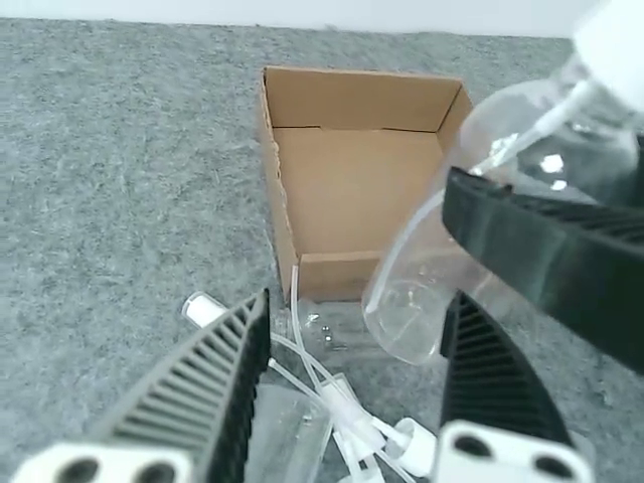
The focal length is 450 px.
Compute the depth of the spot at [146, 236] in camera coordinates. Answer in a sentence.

The camera's distance to the spot at [146, 236] comes out to 277 mm.

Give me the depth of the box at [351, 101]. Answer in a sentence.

The box at [351, 101] has a depth from the camera of 343 mm.

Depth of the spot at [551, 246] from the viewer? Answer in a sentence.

Looking through the camera, the spot at [551, 246] is about 74 mm away.

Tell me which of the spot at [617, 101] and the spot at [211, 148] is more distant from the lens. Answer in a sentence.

Seen from the camera, of the spot at [617, 101] and the spot at [211, 148] the further one is the spot at [211, 148].

